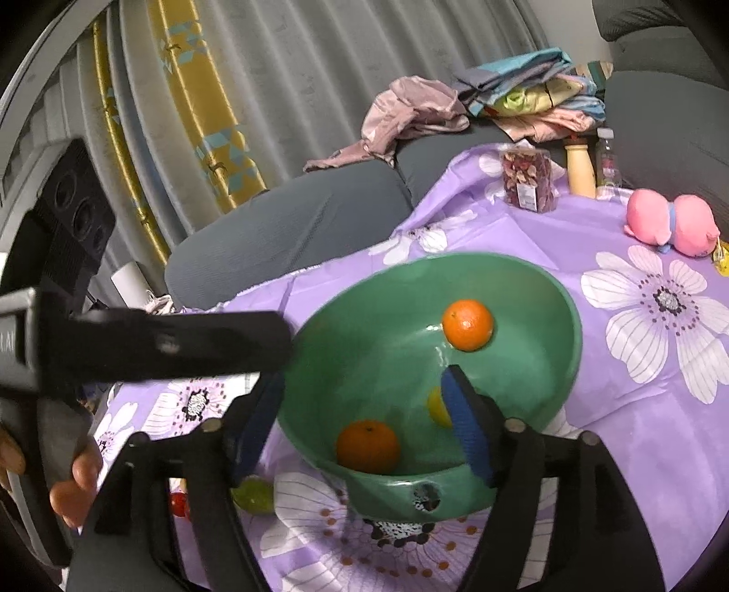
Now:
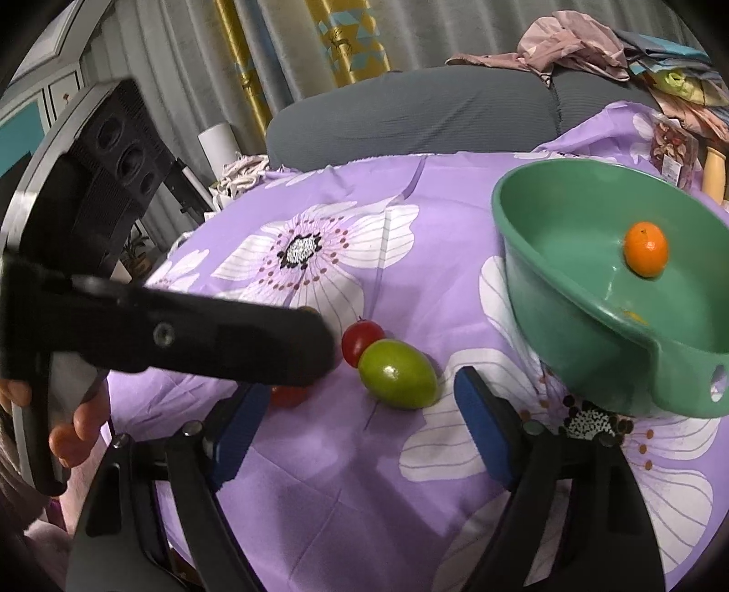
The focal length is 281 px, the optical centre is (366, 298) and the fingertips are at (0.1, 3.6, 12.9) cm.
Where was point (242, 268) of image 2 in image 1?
[161, 424]
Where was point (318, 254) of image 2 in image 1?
[208, 406]
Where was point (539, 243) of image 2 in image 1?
[370, 352]
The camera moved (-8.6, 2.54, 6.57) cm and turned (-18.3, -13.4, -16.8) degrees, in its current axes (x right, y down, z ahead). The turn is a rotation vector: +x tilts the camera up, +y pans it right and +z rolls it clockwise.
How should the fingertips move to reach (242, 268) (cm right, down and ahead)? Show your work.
Same point in image 1: (161, 424)
Lens distortion: too large to triangulate
Depth by eye ≈ 29.4 cm
Right of the camera ≈ -13.9 cm
Down from the camera ≈ -3.3 cm
From the fingertips = (right, down, depth) - fingertips = (-13.9, -3.3, 29.4) - (0.1, 3.6, 12.9) = (-14.0, -6.9, 16.5) cm
Between the fingers? no
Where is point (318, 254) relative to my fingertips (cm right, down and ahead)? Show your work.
Same point in image 1: (208, 406)
Lens distortion: too large to triangulate
Depth by eye ≈ 27.4 cm
Right of the camera = (x - centre x) × depth / focal length = (318 - 366) × 27.4 / 281 = -4.7 cm
Down from the camera = (y - centre y) × depth / focal length = (254 - 298) × 27.4 / 281 = -4.3 cm
From the fingertips = (right, down, depth) - fingertips = (-4.7, -4.3, 27.4) - (0.1, 3.6, 12.9) = (-4.8, -7.9, 14.5) cm
Between the fingers? no
